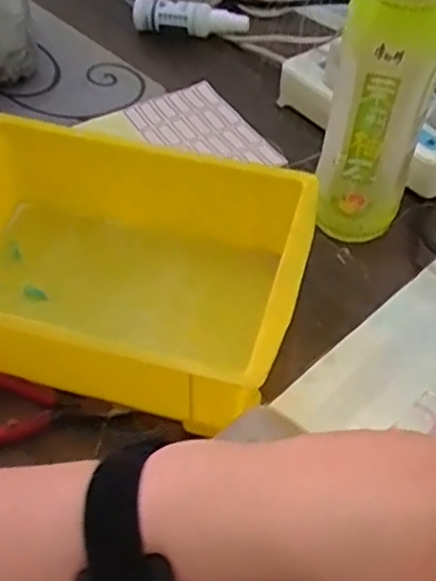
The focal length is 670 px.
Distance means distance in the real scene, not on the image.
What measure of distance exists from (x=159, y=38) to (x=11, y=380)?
442 mm

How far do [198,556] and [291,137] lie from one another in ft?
1.605

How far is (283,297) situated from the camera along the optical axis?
38.6 centimetres

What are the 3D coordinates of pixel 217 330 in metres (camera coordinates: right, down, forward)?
(-0.001, 0.030, 0.484)

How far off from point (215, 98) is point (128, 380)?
354 millimetres

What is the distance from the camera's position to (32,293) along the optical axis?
46.7 cm

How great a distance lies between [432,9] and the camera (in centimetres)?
40.2

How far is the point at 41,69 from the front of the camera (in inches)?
26.74

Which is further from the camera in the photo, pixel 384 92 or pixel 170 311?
pixel 170 311

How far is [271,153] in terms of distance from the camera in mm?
614

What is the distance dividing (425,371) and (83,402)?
0.225 meters

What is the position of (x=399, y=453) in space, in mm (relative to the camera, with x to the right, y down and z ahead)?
(71, 64, 259)

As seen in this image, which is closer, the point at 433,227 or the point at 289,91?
the point at 433,227

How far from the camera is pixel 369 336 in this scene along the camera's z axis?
1.512 feet

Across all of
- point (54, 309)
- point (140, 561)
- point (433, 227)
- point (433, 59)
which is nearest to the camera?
point (140, 561)

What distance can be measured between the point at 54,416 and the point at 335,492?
0.721ft

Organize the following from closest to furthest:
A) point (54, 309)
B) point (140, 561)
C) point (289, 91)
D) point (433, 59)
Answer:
point (140, 561), point (433, 59), point (54, 309), point (289, 91)

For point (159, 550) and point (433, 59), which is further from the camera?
point (433, 59)

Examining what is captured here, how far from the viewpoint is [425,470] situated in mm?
250

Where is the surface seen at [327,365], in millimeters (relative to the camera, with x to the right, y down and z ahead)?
(73, 51, 445)

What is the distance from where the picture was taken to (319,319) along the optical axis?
1.678 feet

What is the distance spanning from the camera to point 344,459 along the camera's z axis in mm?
253

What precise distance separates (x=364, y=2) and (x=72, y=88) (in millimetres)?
332
